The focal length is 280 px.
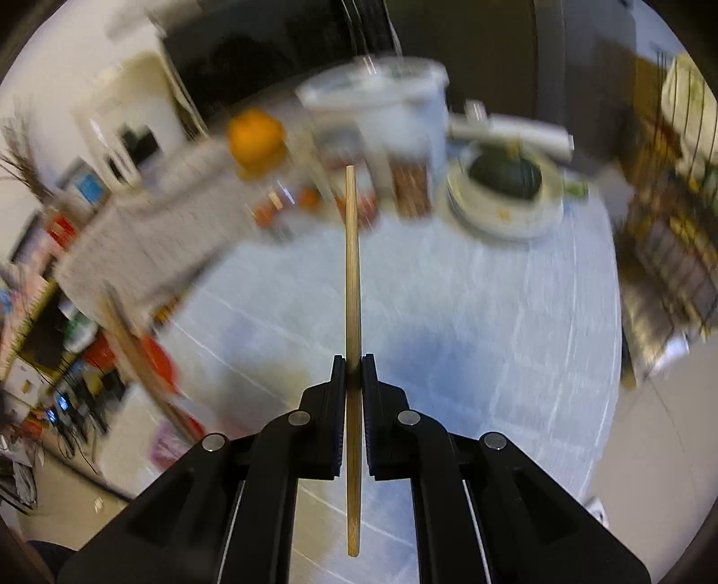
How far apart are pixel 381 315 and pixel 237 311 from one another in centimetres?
20.5

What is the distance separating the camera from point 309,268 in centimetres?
38.2

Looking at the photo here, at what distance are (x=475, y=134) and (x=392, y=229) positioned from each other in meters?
0.20

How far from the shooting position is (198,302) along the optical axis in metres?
0.40

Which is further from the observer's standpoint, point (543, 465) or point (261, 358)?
point (261, 358)

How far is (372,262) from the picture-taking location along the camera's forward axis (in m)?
0.36

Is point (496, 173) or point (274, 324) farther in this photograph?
point (274, 324)

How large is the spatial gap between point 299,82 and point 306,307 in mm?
454

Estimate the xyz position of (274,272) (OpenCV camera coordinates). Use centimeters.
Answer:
(-11.7, -3.7, 39.4)

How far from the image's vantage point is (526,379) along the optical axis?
23.6cm

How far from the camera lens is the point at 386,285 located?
33.7cm

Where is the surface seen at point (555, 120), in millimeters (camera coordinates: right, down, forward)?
(418, -368, 369)

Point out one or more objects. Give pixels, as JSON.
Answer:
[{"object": "pale wooden chopstick", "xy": [353, 270]}]

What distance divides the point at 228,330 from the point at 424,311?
261mm

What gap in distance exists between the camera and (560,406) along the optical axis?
0.682 feet

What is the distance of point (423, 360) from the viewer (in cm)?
27.7

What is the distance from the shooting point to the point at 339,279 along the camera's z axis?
0.36 meters

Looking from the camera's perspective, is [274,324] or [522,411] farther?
[274,324]
